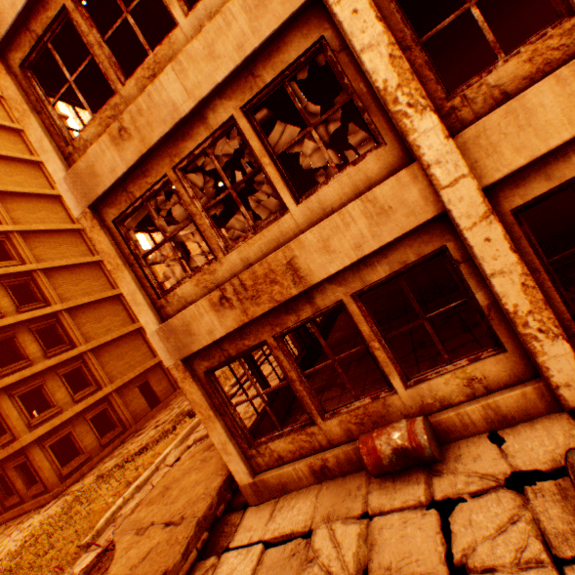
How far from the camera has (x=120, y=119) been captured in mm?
4750

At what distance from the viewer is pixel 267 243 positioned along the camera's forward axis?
4584 mm

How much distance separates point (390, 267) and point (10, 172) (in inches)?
1150

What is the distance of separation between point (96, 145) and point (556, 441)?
7314 millimetres

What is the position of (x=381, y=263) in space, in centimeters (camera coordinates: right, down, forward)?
(126, -33, 416)

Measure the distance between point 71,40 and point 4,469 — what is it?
70.8 feet

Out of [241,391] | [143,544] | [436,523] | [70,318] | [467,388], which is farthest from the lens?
[70,318]

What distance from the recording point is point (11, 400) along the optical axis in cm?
1646

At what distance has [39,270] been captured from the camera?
812 inches

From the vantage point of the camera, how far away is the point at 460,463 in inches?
150

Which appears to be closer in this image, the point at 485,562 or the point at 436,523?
the point at 485,562

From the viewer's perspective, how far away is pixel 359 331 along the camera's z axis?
4.50m

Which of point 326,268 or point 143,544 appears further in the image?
point 143,544

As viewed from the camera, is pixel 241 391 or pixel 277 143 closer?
pixel 277 143

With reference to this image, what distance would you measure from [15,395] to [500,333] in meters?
21.8

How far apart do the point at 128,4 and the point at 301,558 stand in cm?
947

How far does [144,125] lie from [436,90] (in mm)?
4013

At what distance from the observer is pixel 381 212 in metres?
3.91

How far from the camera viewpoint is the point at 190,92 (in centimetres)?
433

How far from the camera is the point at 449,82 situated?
9668mm

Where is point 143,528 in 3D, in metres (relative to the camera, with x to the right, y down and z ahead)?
(-2.60, 4.34, 5.76)

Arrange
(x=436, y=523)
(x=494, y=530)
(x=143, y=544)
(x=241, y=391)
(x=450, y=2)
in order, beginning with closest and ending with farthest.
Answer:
(x=494, y=530) < (x=436, y=523) < (x=143, y=544) < (x=450, y=2) < (x=241, y=391)

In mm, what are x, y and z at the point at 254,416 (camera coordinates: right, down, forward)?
(-959, 3745, 9186)
